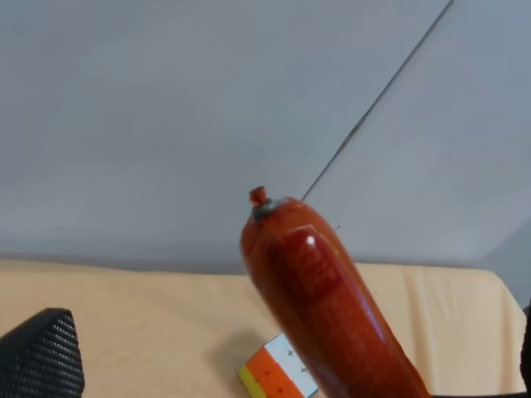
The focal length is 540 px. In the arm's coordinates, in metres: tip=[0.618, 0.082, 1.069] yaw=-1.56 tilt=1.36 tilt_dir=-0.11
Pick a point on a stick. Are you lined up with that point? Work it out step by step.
Stick: pixel (327, 300)
Where the gripper would land if lowered vertically: below the picture
Offset right in the picture ≈ 0.013 m
Offset up in the picture ≈ 0.024 m
Picture right, in the arm's axes = (cos(yaw), sin(yaw)) = (cos(-1.56), sin(-1.56)) = (0.011, -1.000)
Picture up, in the arm's axes = (-sin(yaw), cos(yaw)) = (1.000, 0.011)
Move = offset right × picture right + offset up × picture up = 0.013 × (0.011, -1.000) + 0.024 × (1.000, 0.011) = (0.024, -0.013) m
Target = tip + move = (0.618, 0.082) + (0.024, -0.013) = (0.642, 0.069) m
Length of the move = √(0.024² + (-0.013)²) = 0.027 m
Lined up (within 0.02 m)? 0.027 ≥ 0.02, so no
